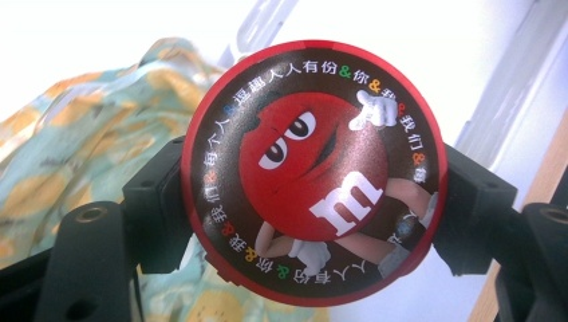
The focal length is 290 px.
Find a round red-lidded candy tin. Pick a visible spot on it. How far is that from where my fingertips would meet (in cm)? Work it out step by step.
Where the fingertips would meet: at (310, 166), depth ≈ 11.2 cm
Round red-lidded candy tin: at (314, 163), depth ≈ 7.9 cm
Forward = object depth − fingertip depth = 7.9 − 11.2 = -3.3 cm
Right of the fingertips ≈ -0.2 cm
Down from the fingertips ≈ -0.1 cm
Distance = √(forward² + right² + down²) = √((-3.3)² + (-0.2)² + (-0.1)²) = 3.3 cm
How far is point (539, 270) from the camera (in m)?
0.06
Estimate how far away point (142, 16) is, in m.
0.26
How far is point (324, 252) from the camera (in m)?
0.08
